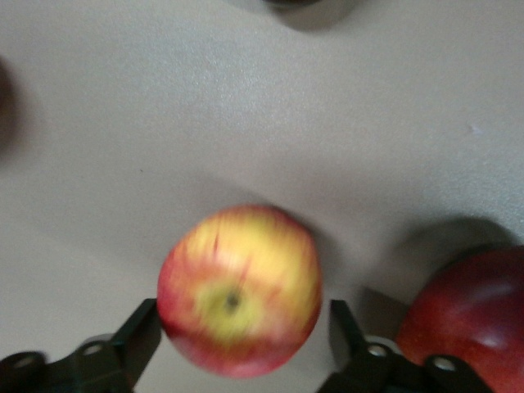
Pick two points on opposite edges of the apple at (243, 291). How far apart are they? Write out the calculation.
Real size ~ 6.7 cm
Endpoints: (182, 238), (303, 342)
Size in the image = sqrt((303 - 182)**2 + (342 - 238)**2) = 160 px
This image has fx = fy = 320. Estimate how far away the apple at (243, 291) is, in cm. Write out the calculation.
Distance from the camera = focal length * real size / size in the image = 320 * 6.7 / 160 = 13.4 cm
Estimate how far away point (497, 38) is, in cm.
14.2
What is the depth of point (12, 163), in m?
0.21
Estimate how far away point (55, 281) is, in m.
0.22
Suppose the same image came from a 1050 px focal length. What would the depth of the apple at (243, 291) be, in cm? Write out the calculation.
Distance from the camera = focal length * real size / size in the image = 1050 * 6.7 / 160 = 44.0 cm
